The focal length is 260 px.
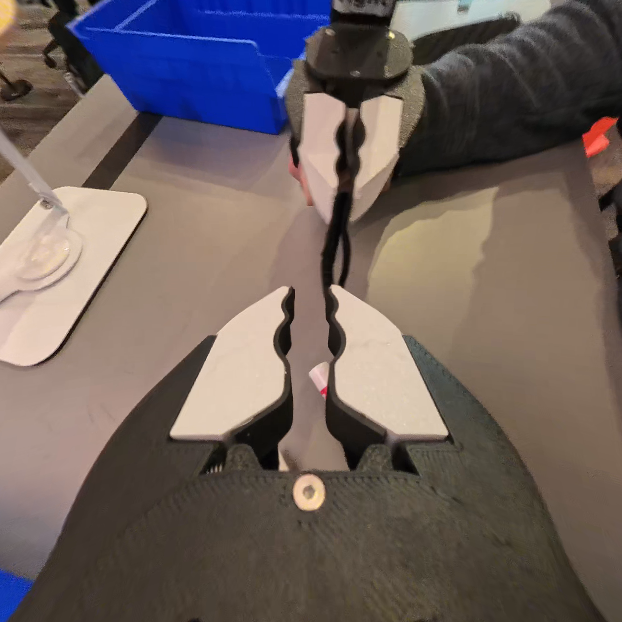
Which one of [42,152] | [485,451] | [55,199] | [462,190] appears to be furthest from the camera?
[42,152]

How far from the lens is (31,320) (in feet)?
0.898

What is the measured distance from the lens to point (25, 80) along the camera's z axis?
6.849ft

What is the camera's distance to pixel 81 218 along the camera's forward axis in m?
0.329

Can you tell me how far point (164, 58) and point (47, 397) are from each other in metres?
0.400

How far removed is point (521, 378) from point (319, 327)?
6.57 inches

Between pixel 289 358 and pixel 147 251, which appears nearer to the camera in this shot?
pixel 289 358

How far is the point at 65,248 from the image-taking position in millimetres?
302

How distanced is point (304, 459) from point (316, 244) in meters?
0.202

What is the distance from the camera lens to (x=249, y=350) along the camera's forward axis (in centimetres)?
8.6

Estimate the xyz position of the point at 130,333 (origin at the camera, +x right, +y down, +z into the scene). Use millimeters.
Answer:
(-179, 22, 260)

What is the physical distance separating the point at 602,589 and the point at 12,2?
1.941 feet

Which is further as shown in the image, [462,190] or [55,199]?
[55,199]

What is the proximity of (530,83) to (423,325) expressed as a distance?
253mm

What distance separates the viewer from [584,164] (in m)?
0.285

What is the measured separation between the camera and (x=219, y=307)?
0.262 meters

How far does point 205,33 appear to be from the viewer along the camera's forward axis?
0.455m

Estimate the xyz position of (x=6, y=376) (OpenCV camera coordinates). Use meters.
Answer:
(-0.297, 0.064, 0.255)

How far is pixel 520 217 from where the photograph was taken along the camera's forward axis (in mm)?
266

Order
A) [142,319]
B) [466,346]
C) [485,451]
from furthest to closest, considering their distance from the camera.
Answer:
[142,319] → [466,346] → [485,451]

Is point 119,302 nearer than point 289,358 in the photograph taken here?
No

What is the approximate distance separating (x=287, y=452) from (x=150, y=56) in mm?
477

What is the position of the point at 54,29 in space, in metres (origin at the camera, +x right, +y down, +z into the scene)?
(-1.562, -1.710, 1.588)
